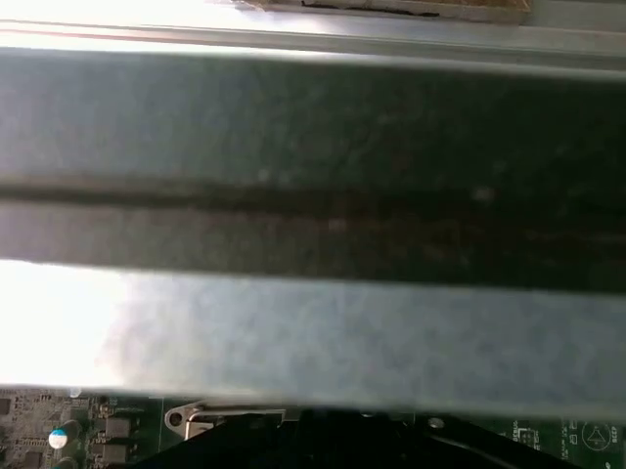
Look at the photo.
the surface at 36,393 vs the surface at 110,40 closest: The surface at 36,393.
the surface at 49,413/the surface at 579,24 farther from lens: The surface at 579,24.
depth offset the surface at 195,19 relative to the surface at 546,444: 45 millimeters.
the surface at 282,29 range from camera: 207 millimeters.
